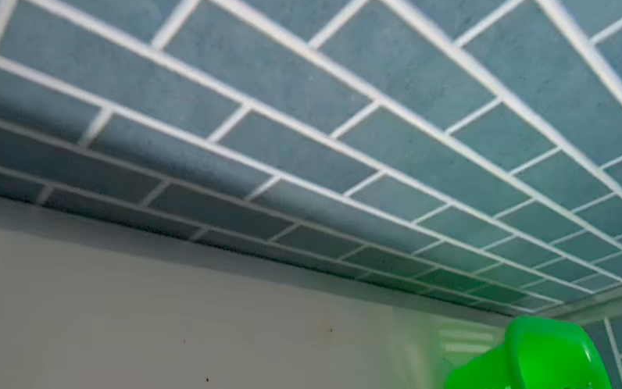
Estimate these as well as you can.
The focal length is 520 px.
Tell me how far it is between point [180, 312] and point [87, 114]. Report lengths in cm.
15.1
I want the one farther from the camera, point [268, 102] or point [180, 312].
point [180, 312]
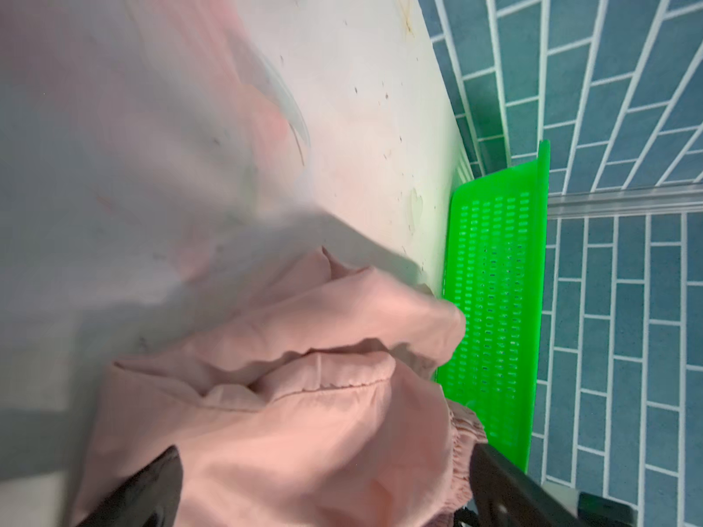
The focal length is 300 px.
Tell me how far it is between point [510, 254] and point [393, 209]. Report lengths in cm.
17.0
I want the one farther from the camera, point [393, 209] or point [510, 254].
point [510, 254]
